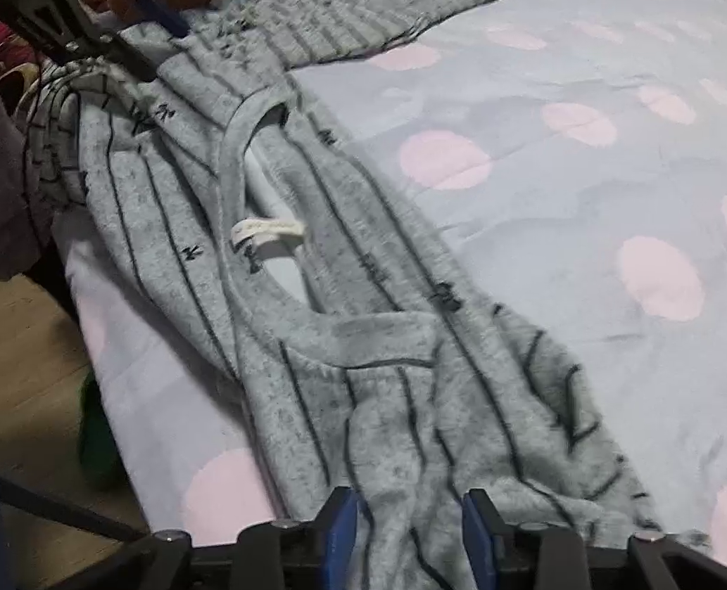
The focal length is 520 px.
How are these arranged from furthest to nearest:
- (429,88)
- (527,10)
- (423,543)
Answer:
(527,10) → (429,88) → (423,543)

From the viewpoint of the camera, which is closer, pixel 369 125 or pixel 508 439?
pixel 508 439

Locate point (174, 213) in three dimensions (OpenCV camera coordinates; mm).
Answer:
(-108, -49, 284)

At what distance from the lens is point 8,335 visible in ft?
3.31

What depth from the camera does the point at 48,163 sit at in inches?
11.62

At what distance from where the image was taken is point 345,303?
0.813 ft

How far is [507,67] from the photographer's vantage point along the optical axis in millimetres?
456

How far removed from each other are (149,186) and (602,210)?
301 mm

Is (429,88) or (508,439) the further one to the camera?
(429,88)

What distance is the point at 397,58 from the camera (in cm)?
46.2

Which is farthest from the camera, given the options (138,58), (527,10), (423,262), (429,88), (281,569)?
(527,10)

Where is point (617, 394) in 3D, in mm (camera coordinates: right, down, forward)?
(138, 52, 257)

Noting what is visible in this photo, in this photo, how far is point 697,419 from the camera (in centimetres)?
24.6

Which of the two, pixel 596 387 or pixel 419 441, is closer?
pixel 419 441

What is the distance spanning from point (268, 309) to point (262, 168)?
8.8 cm

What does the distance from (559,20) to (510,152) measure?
332 millimetres

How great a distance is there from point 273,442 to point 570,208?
0.848 ft

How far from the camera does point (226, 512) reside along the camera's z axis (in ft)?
0.74

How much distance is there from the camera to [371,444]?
0.20 m

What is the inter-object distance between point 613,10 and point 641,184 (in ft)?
1.43

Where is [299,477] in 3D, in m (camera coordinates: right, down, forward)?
(-0.027, 0.073, 0.202)

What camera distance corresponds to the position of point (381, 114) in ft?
1.32

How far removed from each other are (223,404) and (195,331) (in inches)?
1.68
